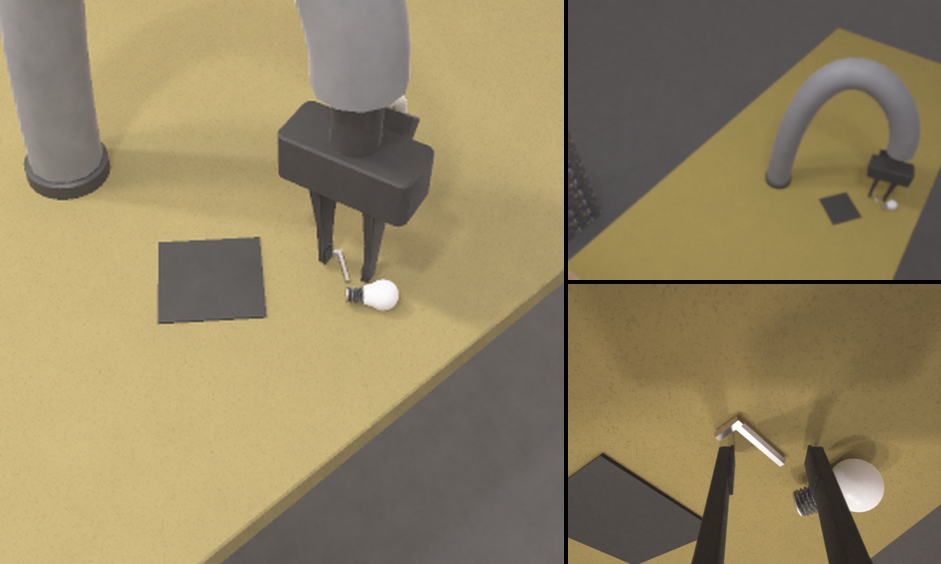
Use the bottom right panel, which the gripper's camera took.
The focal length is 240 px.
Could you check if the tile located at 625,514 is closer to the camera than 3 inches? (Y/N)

N

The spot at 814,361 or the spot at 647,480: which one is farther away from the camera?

The spot at 647,480, it's more distant.

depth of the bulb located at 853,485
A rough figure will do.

Approximately 5 inches.

